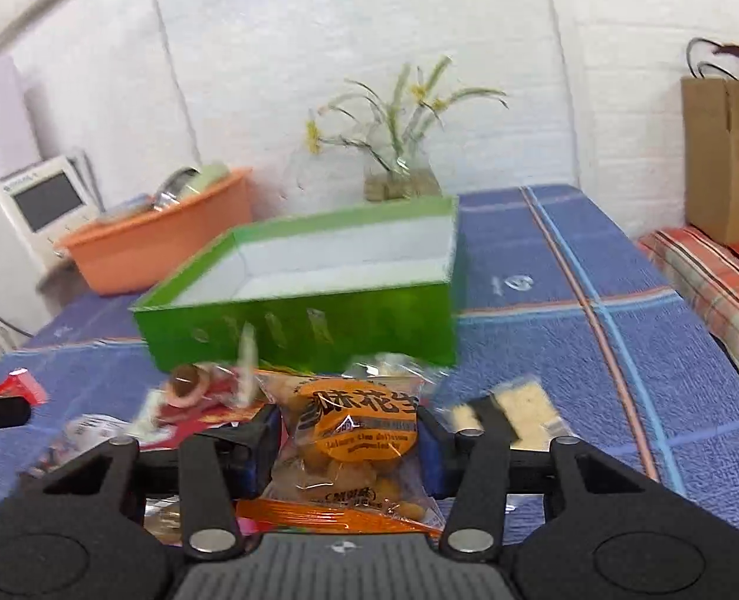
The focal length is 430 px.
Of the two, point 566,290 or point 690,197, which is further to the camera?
point 690,197

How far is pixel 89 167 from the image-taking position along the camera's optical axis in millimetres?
805

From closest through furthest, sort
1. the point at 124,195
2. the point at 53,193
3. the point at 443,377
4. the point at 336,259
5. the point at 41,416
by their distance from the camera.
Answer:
1. the point at 443,377
2. the point at 41,416
3. the point at 336,259
4. the point at 53,193
5. the point at 124,195

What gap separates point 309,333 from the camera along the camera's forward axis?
320 millimetres

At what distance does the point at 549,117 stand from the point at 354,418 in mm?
662

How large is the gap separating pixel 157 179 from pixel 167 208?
0.345 meters

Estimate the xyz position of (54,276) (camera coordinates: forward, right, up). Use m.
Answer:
(0.707, -0.620, 0.048)

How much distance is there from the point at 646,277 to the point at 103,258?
70.4cm

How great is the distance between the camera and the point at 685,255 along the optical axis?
1.738 ft

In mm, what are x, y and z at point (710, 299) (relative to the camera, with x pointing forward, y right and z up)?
(442, 442, 2)

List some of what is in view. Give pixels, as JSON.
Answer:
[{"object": "clear peanut packet", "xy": [356, 435]}]

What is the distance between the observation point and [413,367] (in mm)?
266

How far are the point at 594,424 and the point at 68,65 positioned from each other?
3.551ft

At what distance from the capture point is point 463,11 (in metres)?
0.567

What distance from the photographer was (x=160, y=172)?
78.8cm

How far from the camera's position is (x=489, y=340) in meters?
0.329

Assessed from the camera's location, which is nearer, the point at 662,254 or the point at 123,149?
the point at 662,254

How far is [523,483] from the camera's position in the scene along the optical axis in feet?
0.277
